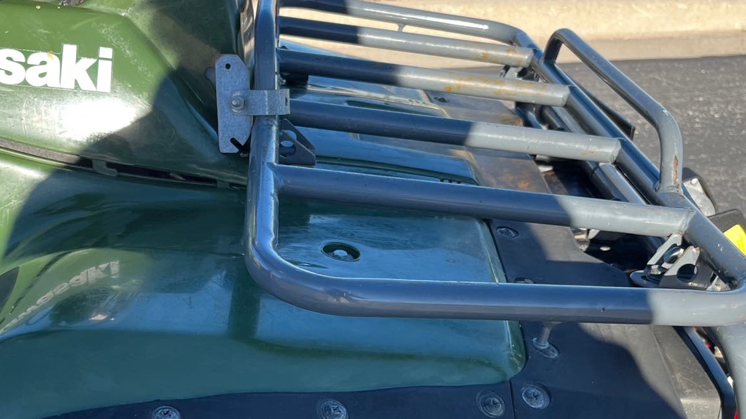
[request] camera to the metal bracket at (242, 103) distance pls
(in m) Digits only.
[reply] 1.195
